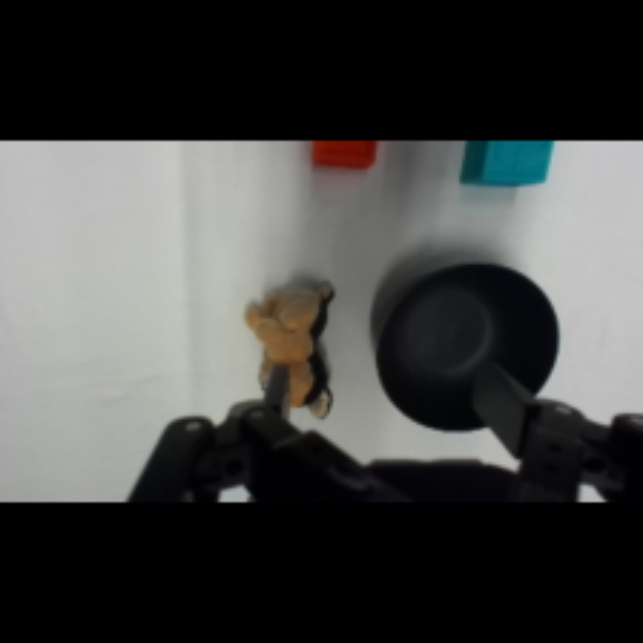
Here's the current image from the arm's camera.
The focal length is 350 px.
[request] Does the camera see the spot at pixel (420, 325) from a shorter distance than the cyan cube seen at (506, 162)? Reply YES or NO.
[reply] NO
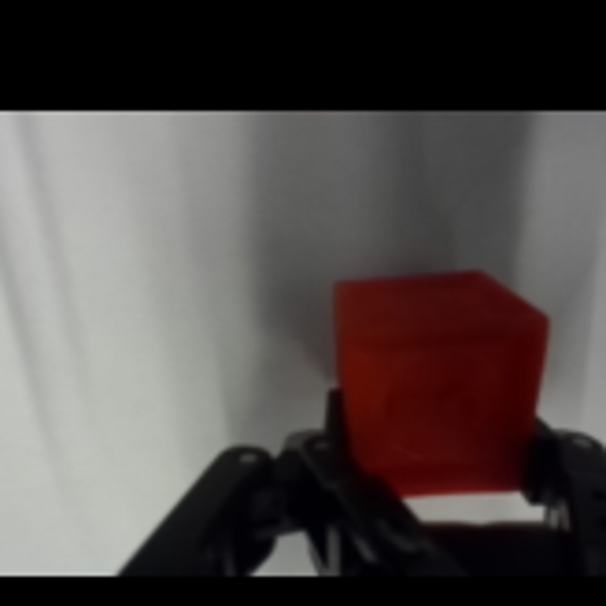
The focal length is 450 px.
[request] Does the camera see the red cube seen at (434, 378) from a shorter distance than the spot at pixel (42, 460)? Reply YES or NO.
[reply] YES
